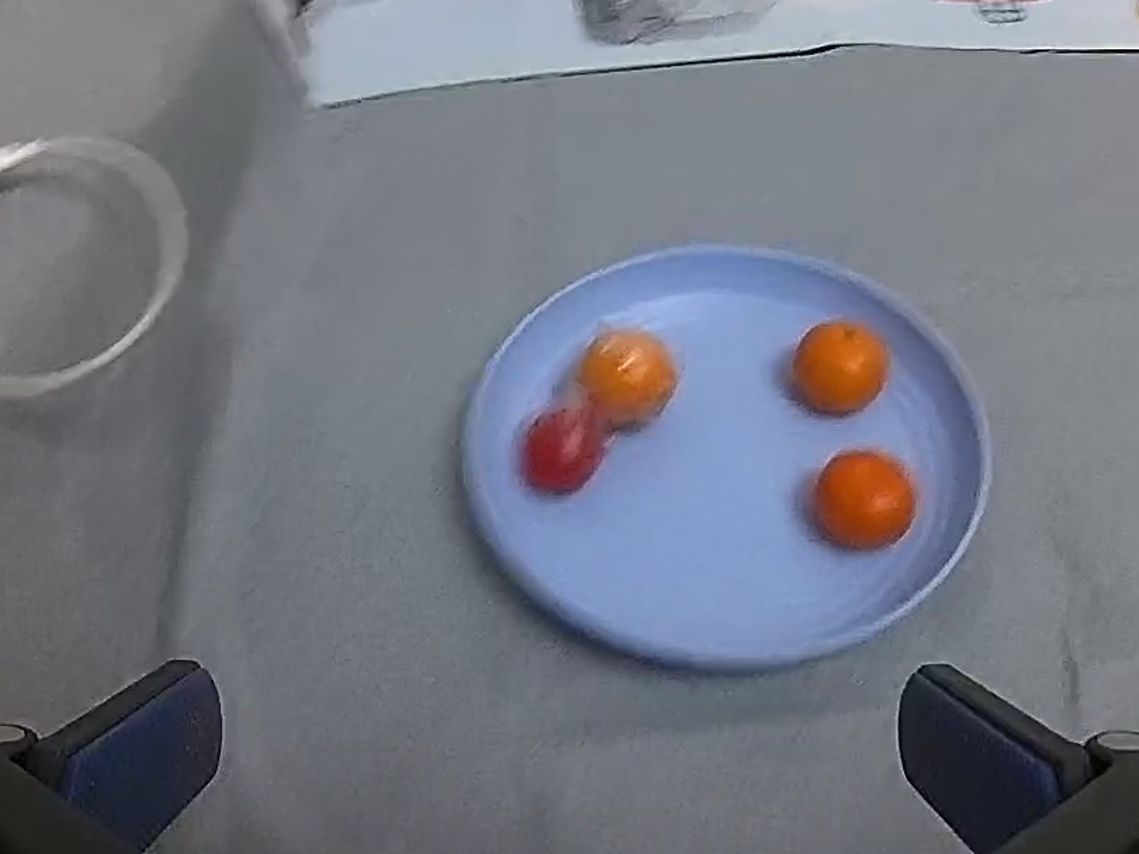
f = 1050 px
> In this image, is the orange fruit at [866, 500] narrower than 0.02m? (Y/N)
N
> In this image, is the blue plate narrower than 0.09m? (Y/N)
N
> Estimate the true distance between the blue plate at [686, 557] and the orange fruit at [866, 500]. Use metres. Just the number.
0.07
